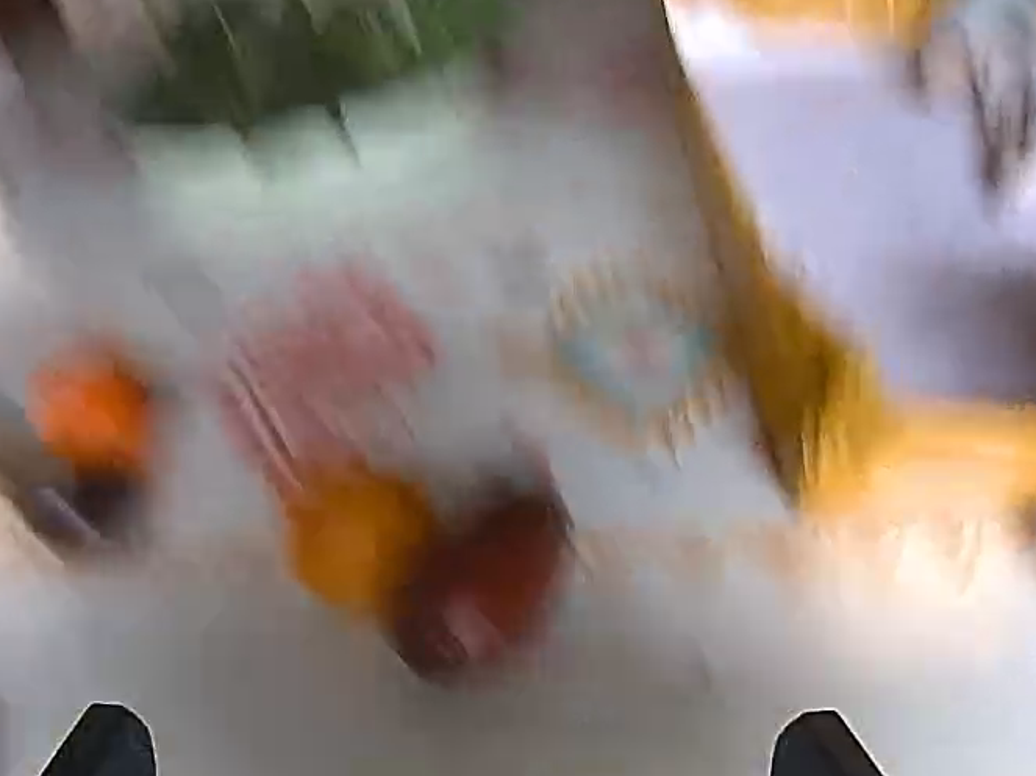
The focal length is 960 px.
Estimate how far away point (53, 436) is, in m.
0.240
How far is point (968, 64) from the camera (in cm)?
34.0
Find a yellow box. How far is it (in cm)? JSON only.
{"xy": [852, 444], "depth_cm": 18.8}
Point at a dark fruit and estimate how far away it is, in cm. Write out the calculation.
Pixel: (478, 592)
Edge pixels: (425, 677), (550, 494)
Apparent span = √((550 − 425)² + (677 − 494)²) = 222 px
Physical span ≈ 4.5 cm
Distance from the camera = focal length × physical span ÷ apparent span = 960 × 4.5 ÷ 222 = 19.5 cm
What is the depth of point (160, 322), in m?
0.310
